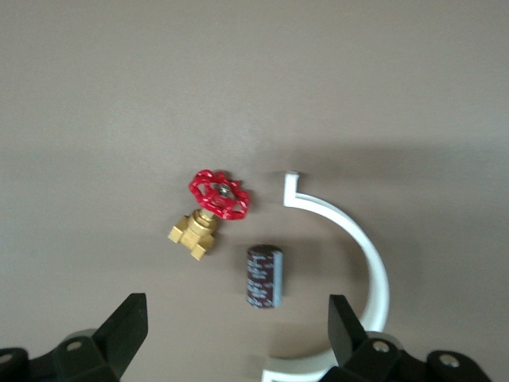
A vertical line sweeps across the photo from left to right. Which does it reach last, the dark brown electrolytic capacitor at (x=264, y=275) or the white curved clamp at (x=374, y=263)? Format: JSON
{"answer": "the white curved clamp"}
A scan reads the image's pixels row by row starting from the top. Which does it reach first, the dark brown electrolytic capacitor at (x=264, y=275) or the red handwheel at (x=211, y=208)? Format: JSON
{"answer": "the red handwheel"}
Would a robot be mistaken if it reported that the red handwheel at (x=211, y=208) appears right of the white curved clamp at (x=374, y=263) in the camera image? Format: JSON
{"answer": "yes"}
